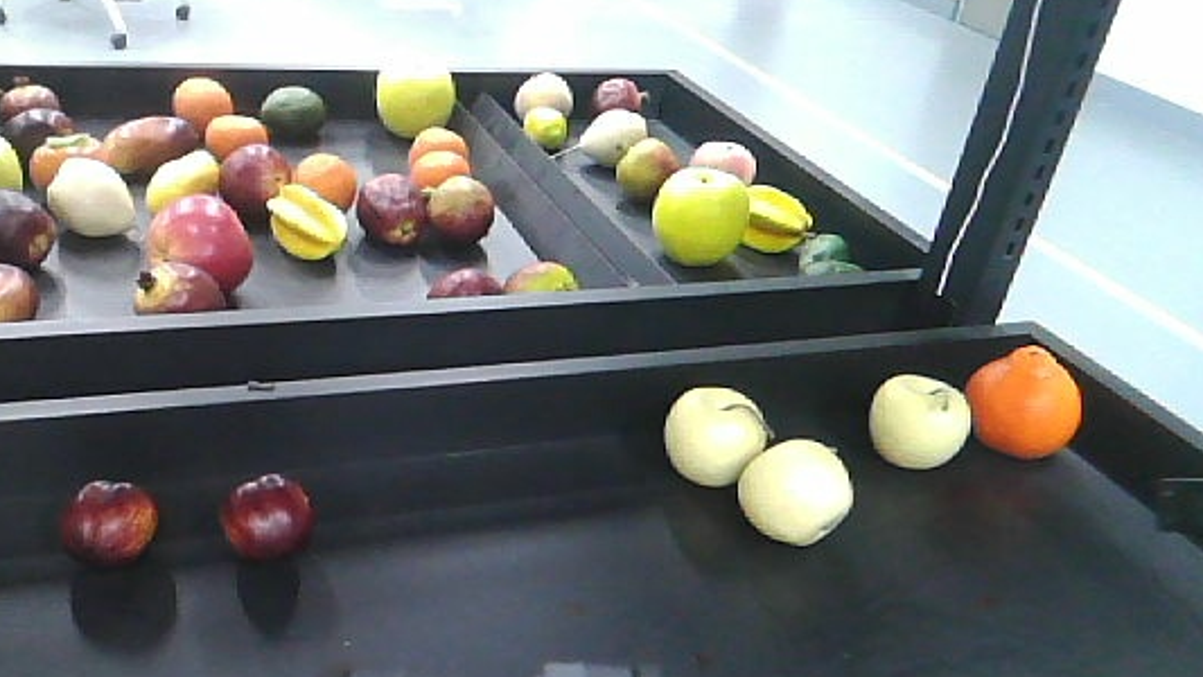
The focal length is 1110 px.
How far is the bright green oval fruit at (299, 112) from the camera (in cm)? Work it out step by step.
Actual span ≈ 8.5 cm
Opposite edges: (260, 112), (326, 112)
Apparent span = 326 - 260 = 66 px
Distance = focal length · actual span / apparent span = 1110 · 8.5 / 66 = 143.0 cm
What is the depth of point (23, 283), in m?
0.988
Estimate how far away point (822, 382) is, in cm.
101.4
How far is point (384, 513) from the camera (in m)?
0.857
